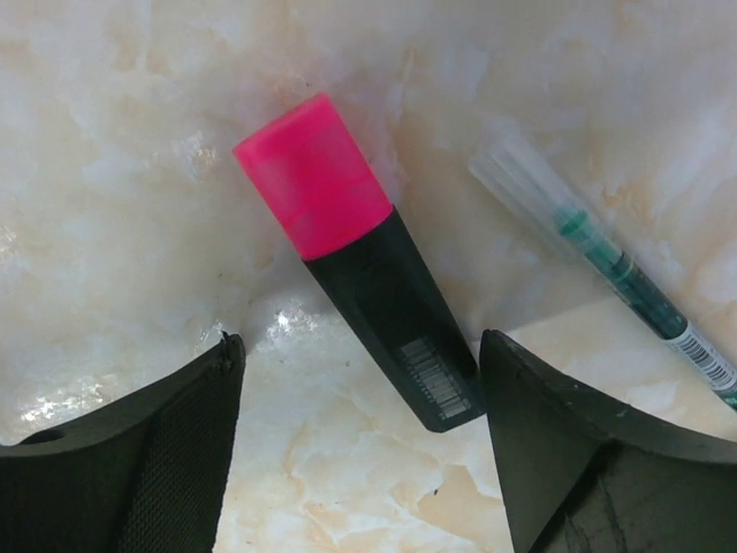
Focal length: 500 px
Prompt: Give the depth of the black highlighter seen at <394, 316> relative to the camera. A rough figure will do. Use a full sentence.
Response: From the lens, the black highlighter seen at <394, 316> is about 13cm away.

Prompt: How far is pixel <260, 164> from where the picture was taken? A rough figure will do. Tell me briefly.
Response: The estimated depth of pixel <260, 164> from the camera is 11cm.

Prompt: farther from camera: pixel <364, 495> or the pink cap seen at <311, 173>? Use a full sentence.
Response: Between pixel <364, 495> and the pink cap seen at <311, 173>, the greater distance from the camera belongs to pixel <364, 495>.

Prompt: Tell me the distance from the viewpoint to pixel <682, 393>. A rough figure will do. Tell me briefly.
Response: Pixel <682, 393> lies at roughly 17cm from the camera.

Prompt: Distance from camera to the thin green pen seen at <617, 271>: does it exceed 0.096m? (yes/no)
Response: Yes.

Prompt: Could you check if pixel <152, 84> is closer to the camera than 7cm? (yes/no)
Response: No.

